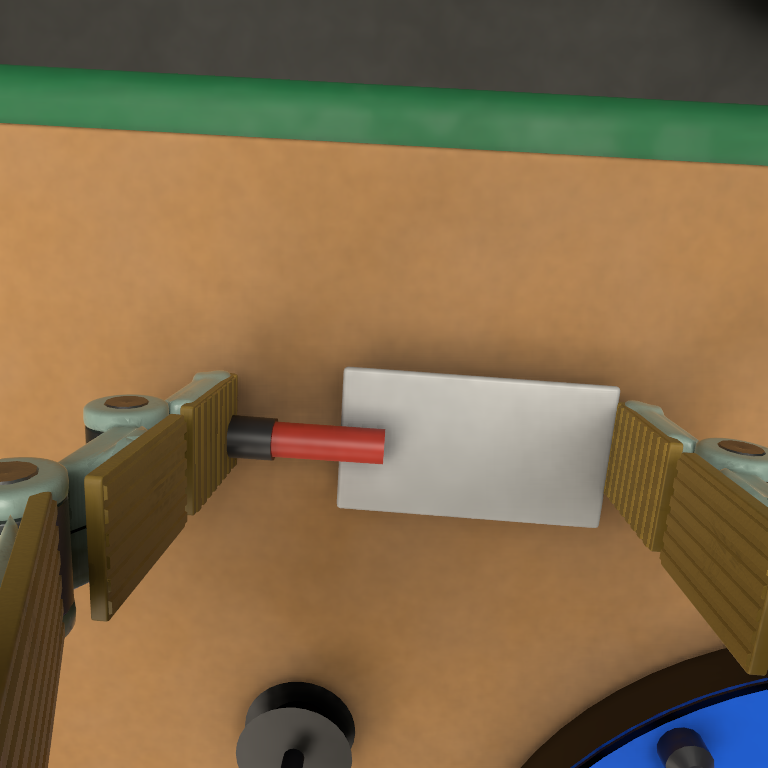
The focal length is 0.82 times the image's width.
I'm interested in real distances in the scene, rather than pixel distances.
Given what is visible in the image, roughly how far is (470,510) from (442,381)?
46 mm

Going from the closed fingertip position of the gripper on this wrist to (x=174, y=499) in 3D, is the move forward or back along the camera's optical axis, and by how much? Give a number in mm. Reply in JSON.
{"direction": "back", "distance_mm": 37}

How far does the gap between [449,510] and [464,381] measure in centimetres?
4.5

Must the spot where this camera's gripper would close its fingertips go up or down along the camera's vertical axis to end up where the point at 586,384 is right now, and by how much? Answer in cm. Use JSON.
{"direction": "up", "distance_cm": 2.0}

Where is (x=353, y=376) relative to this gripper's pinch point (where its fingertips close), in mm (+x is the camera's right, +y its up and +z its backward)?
(-22, 23, -9)

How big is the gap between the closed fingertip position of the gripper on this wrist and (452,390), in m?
0.02

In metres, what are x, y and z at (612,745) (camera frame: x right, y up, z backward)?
(0.081, -0.128, -0.226)

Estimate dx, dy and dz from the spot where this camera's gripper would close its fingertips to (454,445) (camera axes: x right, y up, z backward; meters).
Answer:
(0.011, 0.000, -0.014)

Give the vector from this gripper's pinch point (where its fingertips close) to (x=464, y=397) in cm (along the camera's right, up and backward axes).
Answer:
(1.4, 1.6, -1.0)

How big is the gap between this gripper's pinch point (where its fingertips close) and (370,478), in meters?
0.03

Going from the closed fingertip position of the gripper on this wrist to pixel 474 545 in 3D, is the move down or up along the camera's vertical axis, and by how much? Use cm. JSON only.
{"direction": "down", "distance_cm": 3.9}

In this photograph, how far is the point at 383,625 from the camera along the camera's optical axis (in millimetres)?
243

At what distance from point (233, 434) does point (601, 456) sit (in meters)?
0.12

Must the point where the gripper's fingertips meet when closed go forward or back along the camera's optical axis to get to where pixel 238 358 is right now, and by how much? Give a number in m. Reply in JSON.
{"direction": "forward", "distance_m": 0.022}

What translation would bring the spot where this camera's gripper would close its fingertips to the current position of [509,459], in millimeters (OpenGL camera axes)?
(30, -5, -14)

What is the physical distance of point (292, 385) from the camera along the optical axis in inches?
8.75

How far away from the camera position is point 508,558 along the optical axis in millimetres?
235

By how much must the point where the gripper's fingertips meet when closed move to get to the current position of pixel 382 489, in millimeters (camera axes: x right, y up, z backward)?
(-13, -15, -18)

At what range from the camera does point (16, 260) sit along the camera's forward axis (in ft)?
0.71

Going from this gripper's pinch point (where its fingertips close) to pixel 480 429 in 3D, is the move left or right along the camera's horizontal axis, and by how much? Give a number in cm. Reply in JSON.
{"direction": "right", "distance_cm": 2.0}
